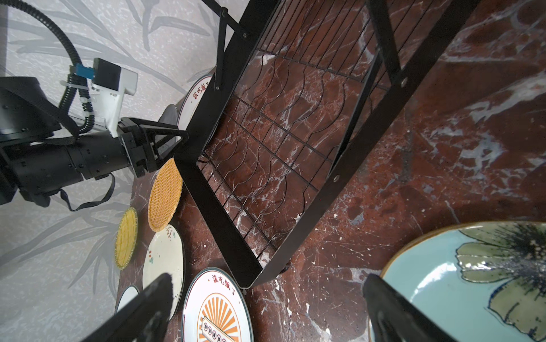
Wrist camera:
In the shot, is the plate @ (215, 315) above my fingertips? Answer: No.
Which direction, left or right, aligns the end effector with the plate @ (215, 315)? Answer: Left.
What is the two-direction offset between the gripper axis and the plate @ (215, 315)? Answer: Left: 82mm, then down: 256mm.
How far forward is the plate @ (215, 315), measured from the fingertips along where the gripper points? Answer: 126mm.
